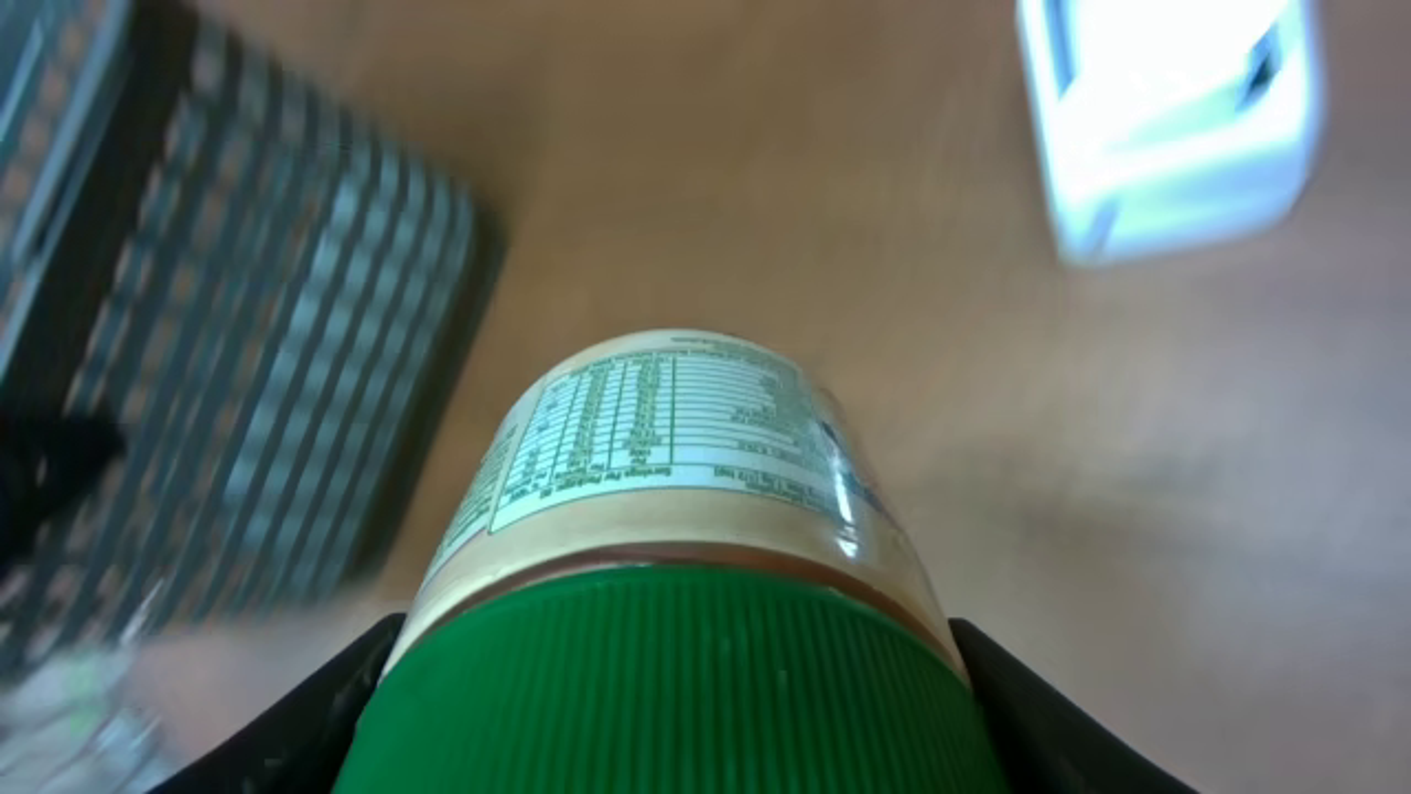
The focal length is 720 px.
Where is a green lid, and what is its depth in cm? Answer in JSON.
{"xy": [664, 676], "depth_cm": 5.6}
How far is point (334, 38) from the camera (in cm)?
83.0
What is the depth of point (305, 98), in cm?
41.3
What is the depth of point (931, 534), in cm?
36.1
